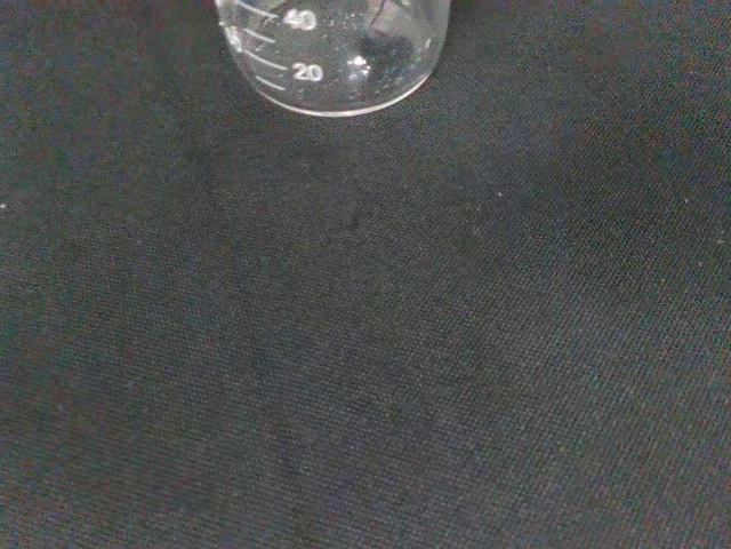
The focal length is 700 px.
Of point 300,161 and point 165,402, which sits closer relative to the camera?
point 165,402

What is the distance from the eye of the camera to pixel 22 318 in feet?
0.43

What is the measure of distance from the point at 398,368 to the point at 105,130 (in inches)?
3.38

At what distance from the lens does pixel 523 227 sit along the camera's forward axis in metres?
0.14

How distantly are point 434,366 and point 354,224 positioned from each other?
3.5cm

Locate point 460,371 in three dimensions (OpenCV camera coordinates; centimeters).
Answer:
(1.6, 1.7, 12.3)

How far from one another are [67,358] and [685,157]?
12.9 cm

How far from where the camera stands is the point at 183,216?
5.61 inches

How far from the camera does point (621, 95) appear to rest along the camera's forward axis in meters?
0.16

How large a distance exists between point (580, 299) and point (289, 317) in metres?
0.05

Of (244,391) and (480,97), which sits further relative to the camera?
(480,97)

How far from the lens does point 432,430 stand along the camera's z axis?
0.385ft

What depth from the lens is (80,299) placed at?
0.435ft

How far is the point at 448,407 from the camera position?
0.392ft

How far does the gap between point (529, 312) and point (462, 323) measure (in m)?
0.01

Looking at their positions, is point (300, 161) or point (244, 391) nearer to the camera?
point (244, 391)

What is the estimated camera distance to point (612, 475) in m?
0.11

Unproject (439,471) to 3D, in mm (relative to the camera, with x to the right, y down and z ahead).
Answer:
(11, 32, 114)

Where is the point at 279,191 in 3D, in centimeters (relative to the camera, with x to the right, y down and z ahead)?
(-1.9, -1.8, 14.5)

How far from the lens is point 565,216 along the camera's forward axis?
0.14 meters

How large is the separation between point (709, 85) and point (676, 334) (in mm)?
68
